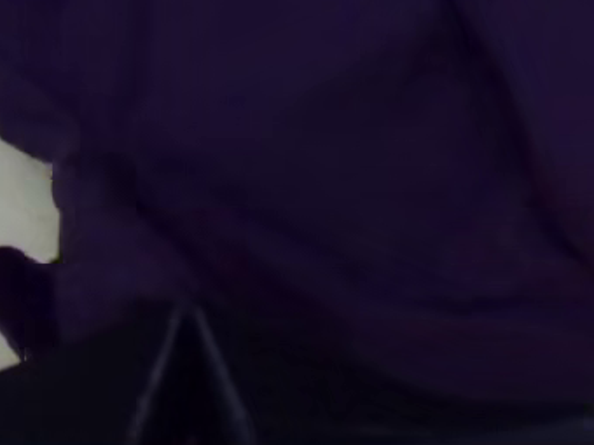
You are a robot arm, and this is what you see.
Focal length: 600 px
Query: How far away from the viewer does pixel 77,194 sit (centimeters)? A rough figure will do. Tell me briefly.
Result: From the viewpoint of this photo, pixel 77,194 is 18 cm away.
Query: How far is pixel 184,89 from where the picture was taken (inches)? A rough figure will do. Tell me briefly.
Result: The estimated depth of pixel 184,89 from the camera is 7 in.
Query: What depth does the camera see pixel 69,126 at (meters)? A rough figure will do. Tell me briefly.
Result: In this image, the depth of pixel 69,126 is roughly 0.19 m.
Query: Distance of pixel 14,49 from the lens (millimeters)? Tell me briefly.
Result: In camera coordinates, pixel 14,49 has a depth of 194 mm.
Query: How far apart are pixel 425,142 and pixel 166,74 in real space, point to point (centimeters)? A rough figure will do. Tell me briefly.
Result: From pixel 425,142 to pixel 166,74 it is 9 cm.
